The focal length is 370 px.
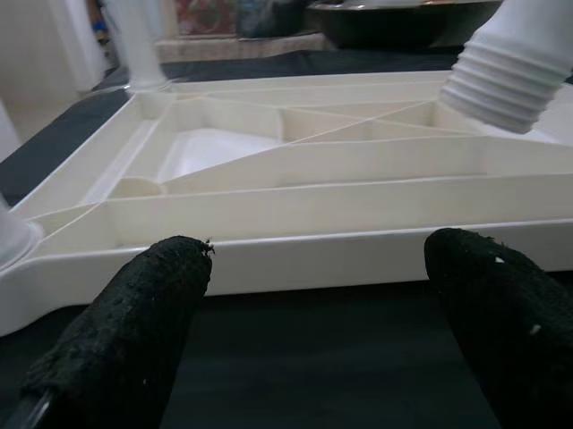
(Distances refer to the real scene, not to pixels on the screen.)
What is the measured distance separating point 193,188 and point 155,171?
73mm

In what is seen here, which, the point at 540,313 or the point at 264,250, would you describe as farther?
the point at 264,250

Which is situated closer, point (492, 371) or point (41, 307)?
point (492, 371)

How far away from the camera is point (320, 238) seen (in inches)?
6.04

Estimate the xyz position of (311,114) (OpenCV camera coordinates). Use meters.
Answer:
(0.018, -0.082, 0.297)

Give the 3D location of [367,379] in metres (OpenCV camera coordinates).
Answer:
(0.030, 0.062, 0.138)

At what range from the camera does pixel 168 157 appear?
0.981ft

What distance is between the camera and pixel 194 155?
301 mm

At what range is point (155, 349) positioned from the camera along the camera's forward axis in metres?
0.066

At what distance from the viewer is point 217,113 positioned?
35.5 centimetres

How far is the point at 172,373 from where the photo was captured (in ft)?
0.240

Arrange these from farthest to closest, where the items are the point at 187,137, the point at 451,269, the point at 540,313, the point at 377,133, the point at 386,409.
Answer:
the point at 187,137, the point at 377,133, the point at 386,409, the point at 451,269, the point at 540,313

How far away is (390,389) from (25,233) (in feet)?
0.519

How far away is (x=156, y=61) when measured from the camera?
397 mm

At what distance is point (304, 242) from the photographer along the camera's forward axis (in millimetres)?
154

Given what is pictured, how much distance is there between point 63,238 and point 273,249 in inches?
3.65

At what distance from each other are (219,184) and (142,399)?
0.524ft

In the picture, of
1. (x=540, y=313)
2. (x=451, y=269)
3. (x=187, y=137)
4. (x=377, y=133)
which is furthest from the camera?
(x=187, y=137)

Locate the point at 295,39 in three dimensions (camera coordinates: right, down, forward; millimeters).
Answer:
(18, -462, 956)

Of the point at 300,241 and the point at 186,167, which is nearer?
the point at 300,241

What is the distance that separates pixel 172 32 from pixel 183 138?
30.58 inches

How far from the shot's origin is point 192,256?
0.088 metres

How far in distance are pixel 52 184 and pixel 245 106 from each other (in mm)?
178
